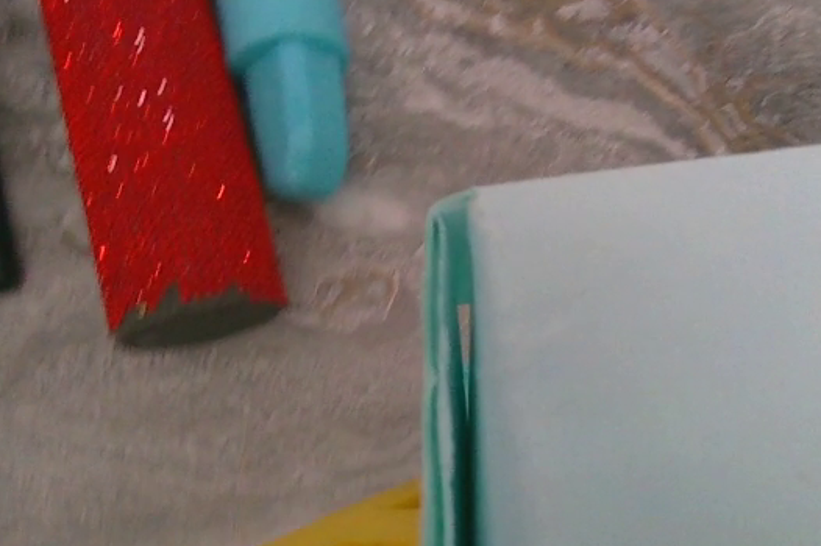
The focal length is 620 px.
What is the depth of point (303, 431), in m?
0.16
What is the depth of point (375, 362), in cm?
16.2
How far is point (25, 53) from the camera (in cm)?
17.6
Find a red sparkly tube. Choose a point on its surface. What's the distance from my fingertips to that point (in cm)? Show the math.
Where the fingertips would meet: at (478, 510), depth ≈ 9.3 cm
Red sparkly tube: at (186, 262), depth ≈ 12.8 cm
Forward = object depth − fingertip depth = 12.8 − 9.3 = 3.5 cm
Right of the fingertips ≈ -6.1 cm
Down from the fingertips ≈ -3.9 cm
Distance = √(forward² + right² + down²) = √(3.5² + (-6.1)² + (-3.9)²) = 8.0 cm
